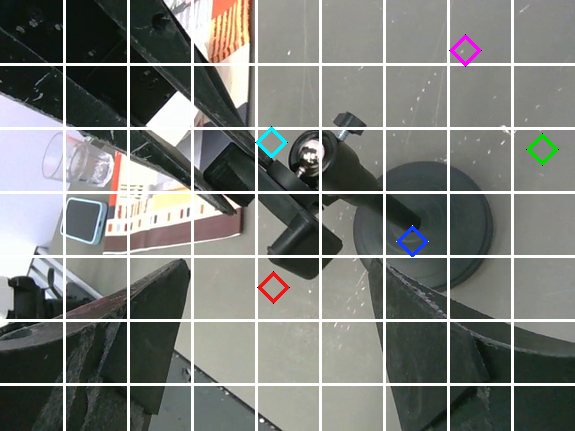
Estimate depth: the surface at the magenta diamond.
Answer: The surface at the magenta diamond sits about 31 centimeters away.
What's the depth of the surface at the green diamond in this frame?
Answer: The depth is 26 centimeters.
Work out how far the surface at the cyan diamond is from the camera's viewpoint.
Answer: Roughly 43 centimeters from the viewpoint.
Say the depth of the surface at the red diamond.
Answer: 38 centimeters, roughly.
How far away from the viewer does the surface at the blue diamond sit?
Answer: I'd say 29 centimeters.
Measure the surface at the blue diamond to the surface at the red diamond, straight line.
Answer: Just about 16 centimeters.
